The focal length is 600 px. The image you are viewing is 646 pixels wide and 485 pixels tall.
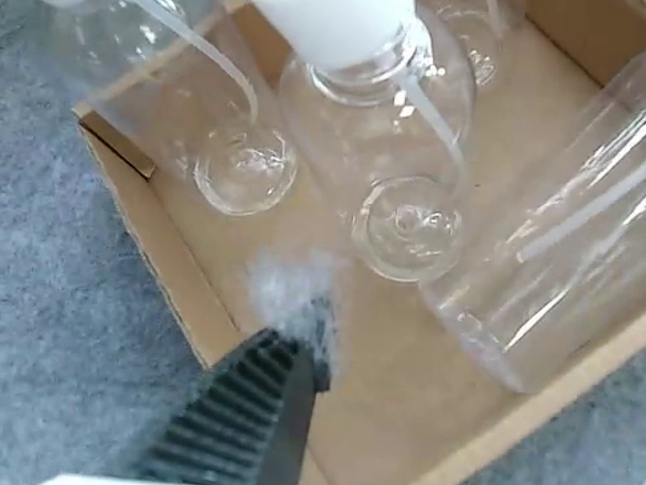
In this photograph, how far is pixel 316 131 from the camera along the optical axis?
0.12 m

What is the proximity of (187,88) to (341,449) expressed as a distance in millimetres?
112

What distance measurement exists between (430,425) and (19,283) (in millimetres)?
157

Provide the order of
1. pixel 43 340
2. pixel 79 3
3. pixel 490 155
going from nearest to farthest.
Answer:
pixel 79 3
pixel 490 155
pixel 43 340

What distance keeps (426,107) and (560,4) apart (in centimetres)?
10.3

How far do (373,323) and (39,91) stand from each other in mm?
172

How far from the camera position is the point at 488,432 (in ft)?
0.45

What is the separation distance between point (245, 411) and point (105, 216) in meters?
0.15

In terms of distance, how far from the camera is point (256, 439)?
0.10 metres

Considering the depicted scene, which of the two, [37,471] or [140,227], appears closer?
[140,227]

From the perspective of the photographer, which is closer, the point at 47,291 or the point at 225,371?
the point at 225,371

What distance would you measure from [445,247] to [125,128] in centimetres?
9.7

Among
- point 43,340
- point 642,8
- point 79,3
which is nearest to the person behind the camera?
point 79,3

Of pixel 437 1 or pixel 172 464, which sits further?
pixel 437 1

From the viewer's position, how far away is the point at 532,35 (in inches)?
8.15

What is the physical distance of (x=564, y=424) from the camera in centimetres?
17.2

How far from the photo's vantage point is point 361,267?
197 mm

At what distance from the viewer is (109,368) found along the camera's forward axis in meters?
0.21

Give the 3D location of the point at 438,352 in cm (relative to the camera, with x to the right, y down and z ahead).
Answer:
(3.6, 3.4, 18.4)

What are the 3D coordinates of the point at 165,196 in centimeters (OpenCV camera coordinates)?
(-5.7, -1.7, 22.0)

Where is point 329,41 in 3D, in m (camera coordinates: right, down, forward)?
(0.001, -0.032, 0.095)

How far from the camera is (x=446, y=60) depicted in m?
0.12

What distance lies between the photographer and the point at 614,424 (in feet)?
0.55
